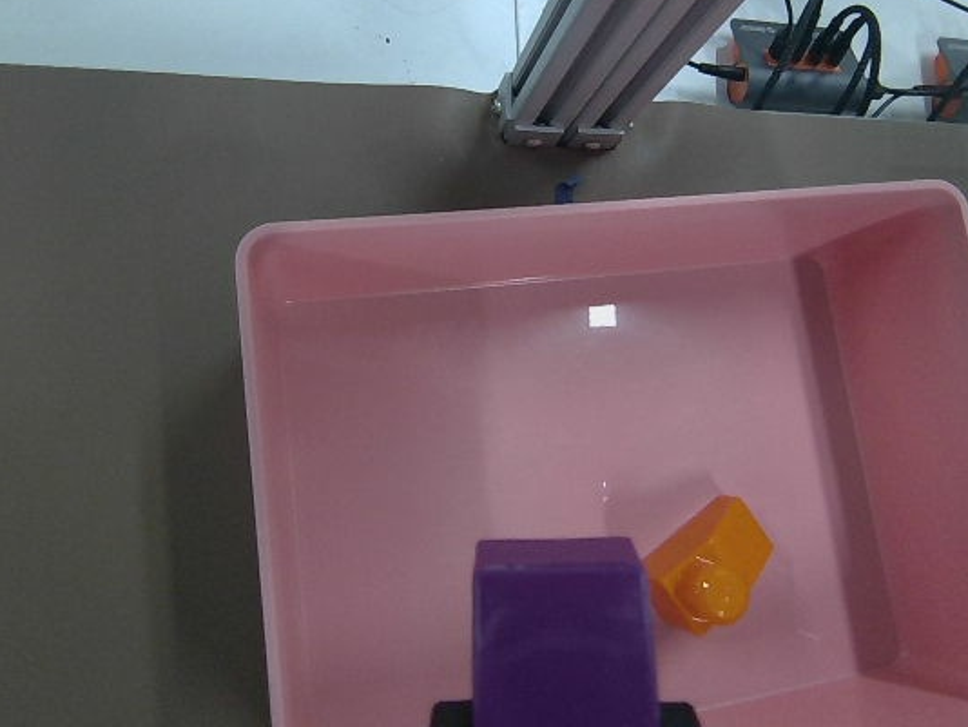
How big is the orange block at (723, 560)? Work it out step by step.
Real span: about 6.5 cm
Edges: (660, 614), (760, 530)
Span in the image = sqrt((760 - 660)^2 + (614 - 530)^2) = 131 px
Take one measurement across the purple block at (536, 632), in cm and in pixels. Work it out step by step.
Real span: about 3.0 cm
Edges: (474, 632), (649, 632)
Span in the image = 649 - 474 = 175 px
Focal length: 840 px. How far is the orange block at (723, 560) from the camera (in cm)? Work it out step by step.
Depth = focal length * real span / span in the image = 840 * 6.5 / 131 = 41.7 cm
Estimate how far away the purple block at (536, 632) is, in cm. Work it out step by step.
Depth = focal length * real span / span in the image = 840 * 3.0 / 175 = 14.4 cm
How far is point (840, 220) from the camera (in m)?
0.416
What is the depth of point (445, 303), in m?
0.426
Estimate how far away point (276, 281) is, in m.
0.368
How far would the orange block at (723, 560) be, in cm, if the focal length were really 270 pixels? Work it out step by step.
Depth = focal length * real span / span in the image = 270 * 6.5 / 131 = 13.4 cm
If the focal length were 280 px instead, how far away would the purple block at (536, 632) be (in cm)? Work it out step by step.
Depth = focal length * real span / span in the image = 280 * 3.0 / 175 = 4.8 cm
